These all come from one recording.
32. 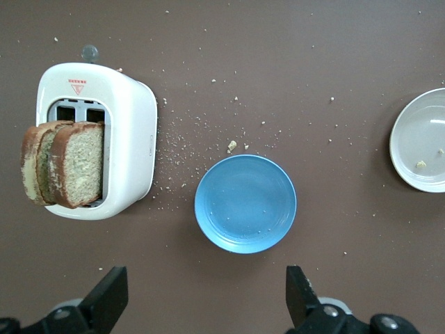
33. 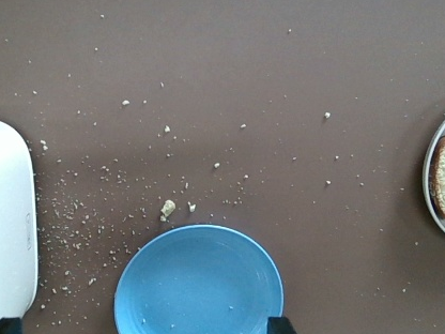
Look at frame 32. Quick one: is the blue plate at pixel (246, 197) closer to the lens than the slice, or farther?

Farther.

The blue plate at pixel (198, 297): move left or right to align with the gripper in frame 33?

Left.

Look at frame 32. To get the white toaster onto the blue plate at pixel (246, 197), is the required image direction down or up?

Down.

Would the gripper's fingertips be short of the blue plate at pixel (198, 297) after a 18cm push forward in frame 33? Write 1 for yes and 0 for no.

1

